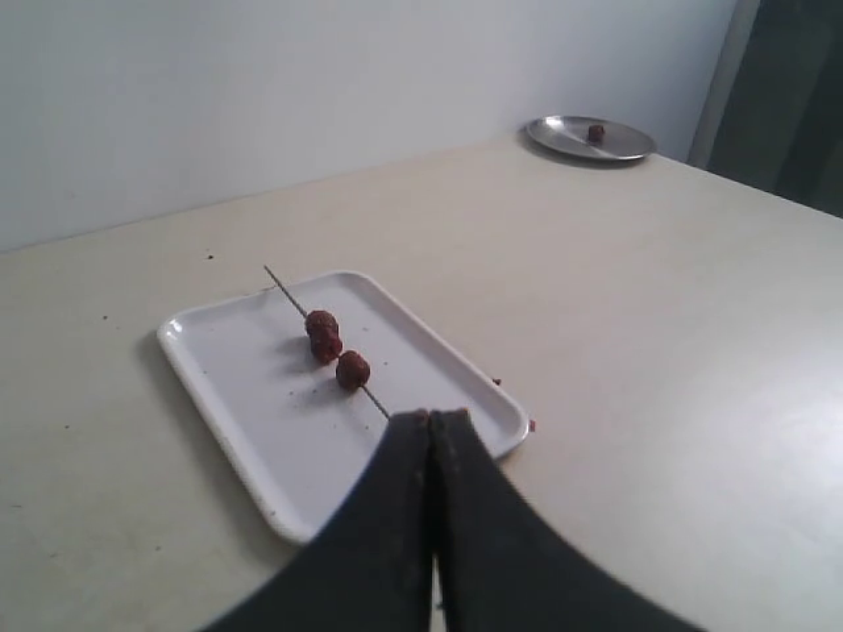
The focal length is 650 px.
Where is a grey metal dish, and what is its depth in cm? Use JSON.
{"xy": [563, 134], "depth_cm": 104.6}
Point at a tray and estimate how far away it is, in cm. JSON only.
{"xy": [299, 437], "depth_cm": 44.0}
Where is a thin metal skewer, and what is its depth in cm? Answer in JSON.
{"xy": [270, 273], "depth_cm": 62.0}
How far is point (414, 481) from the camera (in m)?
0.09
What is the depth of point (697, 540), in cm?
39.4
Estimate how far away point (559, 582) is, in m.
0.07
